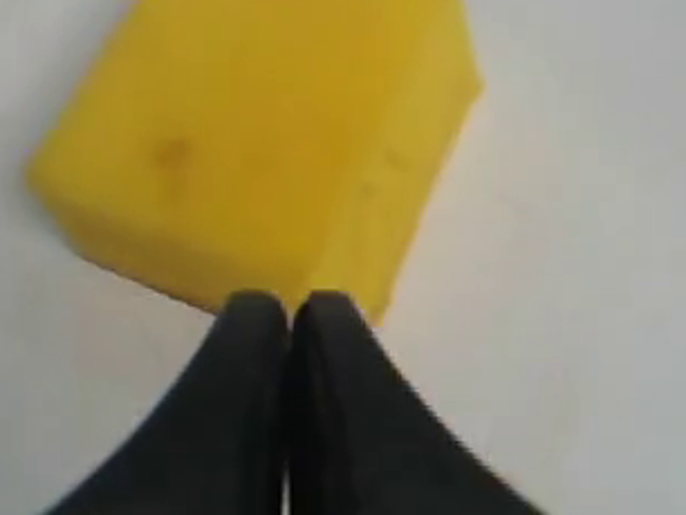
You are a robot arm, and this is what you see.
(1) Which object, the sponge at pixel (254,113) or the surface at (243,431), has more distance to the camera?
Solution: the sponge at pixel (254,113)
(2) How far from the camera would you say the surface at (223,27) is?
Solution: approx. 0.348 metres
(3) Let me know the depth of the surface at (597,126).
Solution: approx. 0.392 metres
(4) Could you estimate how far the surface at (608,278) is from the camera?
Solution: approx. 0.368 metres
(5) Depth of the surface at (617,478) from the viewer?
Solution: approx. 0.341 metres
(6) Tell me the distance from the viewpoint to the surface at (164,207).
Solution: approx. 0.321 metres
(7) Range to the surface at (406,126)?
Solution: approx. 0.340 metres
